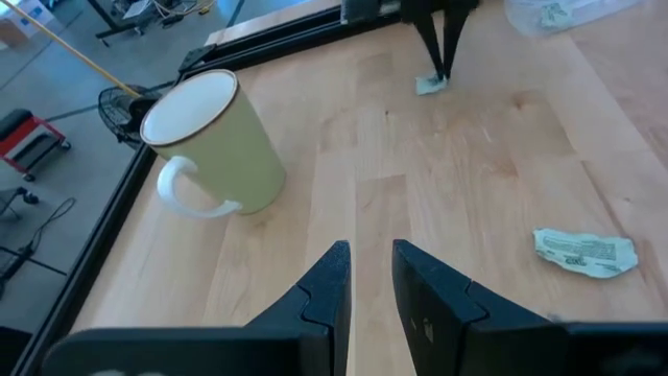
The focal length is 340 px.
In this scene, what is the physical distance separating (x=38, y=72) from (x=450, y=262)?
5619mm

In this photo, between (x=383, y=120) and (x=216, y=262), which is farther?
(x=383, y=120)

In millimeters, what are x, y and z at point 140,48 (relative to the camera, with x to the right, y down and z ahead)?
(-2015, -1466, 3434)

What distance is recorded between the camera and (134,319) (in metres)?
0.32

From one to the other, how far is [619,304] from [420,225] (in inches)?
5.33

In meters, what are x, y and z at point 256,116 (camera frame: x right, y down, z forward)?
(-0.074, -0.069, 0.311)

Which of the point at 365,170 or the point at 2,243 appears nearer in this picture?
the point at 365,170

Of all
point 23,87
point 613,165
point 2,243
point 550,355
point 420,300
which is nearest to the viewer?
point 550,355

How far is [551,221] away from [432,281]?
8.66 inches

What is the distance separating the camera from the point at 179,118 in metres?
0.28

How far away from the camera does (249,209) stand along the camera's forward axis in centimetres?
34.4

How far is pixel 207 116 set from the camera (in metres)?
0.27

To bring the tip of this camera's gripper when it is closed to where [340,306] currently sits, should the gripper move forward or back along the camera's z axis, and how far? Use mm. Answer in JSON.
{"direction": "back", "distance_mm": 39}

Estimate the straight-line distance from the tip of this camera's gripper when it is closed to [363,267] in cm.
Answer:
17.1

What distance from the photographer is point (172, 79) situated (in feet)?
8.92

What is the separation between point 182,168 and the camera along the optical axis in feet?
0.90

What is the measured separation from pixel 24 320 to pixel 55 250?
0.39m

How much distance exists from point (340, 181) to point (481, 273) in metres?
0.15

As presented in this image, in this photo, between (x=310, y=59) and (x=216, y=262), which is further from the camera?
(x=310, y=59)

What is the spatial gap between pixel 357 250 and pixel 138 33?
453.6 centimetres

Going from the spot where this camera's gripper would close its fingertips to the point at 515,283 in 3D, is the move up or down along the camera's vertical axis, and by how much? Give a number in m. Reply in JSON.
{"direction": "down", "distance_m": 0.044}

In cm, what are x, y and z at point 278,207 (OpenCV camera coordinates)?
(-6.0, 1.6, 34.6)

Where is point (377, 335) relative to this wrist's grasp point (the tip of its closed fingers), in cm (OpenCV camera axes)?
(1.9, 8.3, 13.0)

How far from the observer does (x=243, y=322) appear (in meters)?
0.28

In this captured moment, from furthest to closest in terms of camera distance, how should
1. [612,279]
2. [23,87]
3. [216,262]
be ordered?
[23,87]
[216,262]
[612,279]

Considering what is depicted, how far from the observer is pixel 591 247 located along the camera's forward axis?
226mm

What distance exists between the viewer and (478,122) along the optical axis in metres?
0.33
